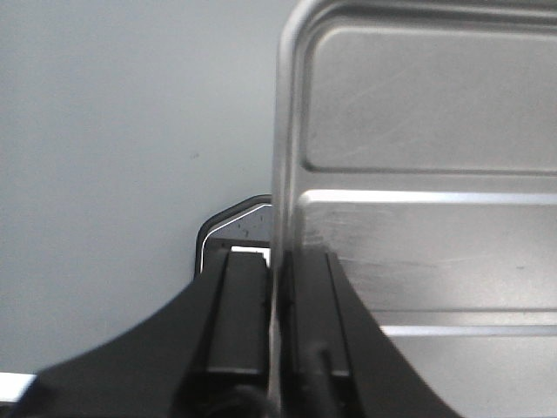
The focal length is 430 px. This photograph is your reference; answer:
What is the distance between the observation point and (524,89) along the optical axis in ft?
0.421

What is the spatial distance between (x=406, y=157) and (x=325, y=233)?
3.4 centimetres

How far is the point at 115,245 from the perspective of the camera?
93.7 cm

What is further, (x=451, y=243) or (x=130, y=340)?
(x=451, y=243)

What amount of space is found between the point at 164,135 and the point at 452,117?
853 mm

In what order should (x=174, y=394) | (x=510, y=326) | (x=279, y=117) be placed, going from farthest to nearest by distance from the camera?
(x=510, y=326), (x=279, y=117), (x=174, y=394)

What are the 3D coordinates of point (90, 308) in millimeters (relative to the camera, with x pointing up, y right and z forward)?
(-290, -433, 1055)

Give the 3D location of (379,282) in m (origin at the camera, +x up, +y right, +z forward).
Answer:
(-0.031, 0.037, 0.144)

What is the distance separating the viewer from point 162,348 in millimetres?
73

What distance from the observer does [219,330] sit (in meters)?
0.086

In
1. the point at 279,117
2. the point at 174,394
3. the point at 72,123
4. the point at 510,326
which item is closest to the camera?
the point at 174,394

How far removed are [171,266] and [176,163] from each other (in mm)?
230

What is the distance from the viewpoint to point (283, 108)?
12.2cm

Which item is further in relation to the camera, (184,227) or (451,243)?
(184,227)

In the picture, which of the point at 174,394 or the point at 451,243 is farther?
the point at 451,243

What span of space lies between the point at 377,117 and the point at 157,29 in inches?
44.40

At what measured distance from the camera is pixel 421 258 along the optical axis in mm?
142

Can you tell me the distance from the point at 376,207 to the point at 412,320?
0.046 m

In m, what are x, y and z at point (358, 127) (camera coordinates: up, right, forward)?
(0.018, 0.027, 0.127)

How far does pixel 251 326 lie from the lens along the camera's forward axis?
0.088 meters

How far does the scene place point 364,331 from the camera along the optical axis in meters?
0.084

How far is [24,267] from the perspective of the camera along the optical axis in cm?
107.4

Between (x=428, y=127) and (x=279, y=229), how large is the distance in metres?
0.054
